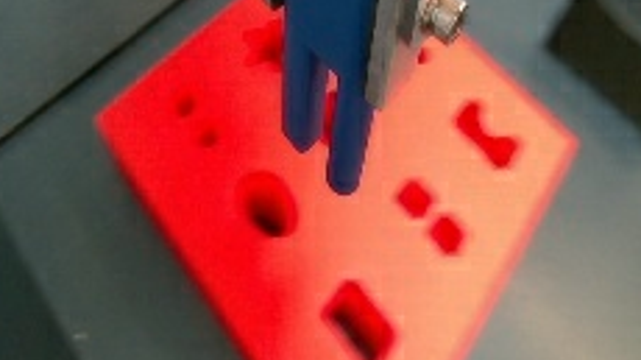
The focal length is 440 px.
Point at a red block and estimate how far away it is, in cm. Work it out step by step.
Pixel: (358, 313)
Endpoints: (222, 311), (511, 80)
Apparent span = √((511 − 222)² + (311 − 80)²) = 370 px
Real span ≈ 23.6 cm
Depth = focal length × real span / apparent span = 440 × 23.6 / 370 = 28.1 cm
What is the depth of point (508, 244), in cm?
26.5
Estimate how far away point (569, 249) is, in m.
0.323
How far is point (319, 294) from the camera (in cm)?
24.3
